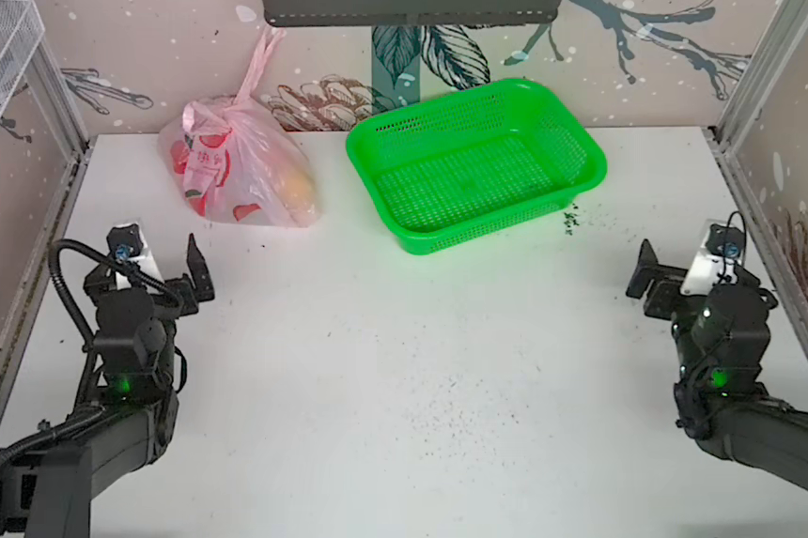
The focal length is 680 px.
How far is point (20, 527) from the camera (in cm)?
48.2
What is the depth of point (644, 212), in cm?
114.6
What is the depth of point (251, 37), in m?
1.13
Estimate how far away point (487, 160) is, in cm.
121.7
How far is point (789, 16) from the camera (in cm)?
108.2
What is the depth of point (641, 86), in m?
1.23
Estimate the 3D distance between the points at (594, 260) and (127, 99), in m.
0.85
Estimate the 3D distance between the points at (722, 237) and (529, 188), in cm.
42.5
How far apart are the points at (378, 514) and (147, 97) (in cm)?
80.9
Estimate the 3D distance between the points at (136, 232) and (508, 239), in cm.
59.6
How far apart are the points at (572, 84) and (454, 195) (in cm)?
30.1
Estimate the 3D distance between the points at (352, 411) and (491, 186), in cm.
46.4
